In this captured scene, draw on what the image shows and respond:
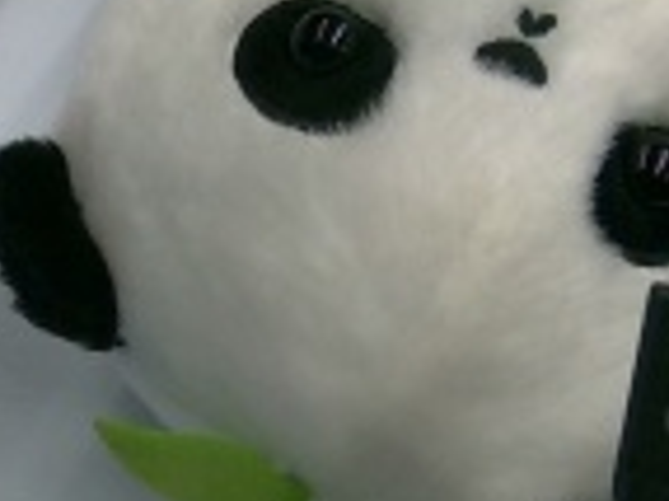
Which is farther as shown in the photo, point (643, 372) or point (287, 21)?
point (287, 21)

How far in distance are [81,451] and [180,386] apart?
0.202 ft

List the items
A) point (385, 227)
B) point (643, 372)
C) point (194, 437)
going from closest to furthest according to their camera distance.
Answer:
1. point (643, 372)
2. point (385, 227)
3. point (194, 437)

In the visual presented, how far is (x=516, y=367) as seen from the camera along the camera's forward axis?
0.147 m

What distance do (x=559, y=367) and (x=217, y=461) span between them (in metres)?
0.054

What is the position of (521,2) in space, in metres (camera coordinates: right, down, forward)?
(0.024, -0.034, 0.146)

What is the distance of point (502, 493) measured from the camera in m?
0.155

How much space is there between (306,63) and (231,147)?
16mm

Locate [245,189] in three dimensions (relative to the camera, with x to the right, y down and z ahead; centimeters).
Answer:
(-1.3, -0.9, 14.7)

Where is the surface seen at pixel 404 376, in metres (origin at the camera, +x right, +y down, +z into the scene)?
(0.009, 0.018, 0.146)

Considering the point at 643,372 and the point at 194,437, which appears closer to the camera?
the point at 643,372

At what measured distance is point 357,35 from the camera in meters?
0.152

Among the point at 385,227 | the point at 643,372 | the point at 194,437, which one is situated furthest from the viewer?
the point at 194,437

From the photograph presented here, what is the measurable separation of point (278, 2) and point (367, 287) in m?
0.049

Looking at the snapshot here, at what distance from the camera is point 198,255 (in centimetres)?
15.0

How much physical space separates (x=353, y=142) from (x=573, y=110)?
2.9 cm

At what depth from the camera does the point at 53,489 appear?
205 millimetres

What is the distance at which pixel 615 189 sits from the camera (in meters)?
0.149

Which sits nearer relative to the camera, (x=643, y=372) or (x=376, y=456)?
(x=643, y=372)

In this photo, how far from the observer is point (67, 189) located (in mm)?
166

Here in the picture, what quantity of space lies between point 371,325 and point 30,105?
146 millimetres

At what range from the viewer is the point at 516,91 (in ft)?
0.469

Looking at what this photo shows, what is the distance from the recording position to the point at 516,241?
0.142m
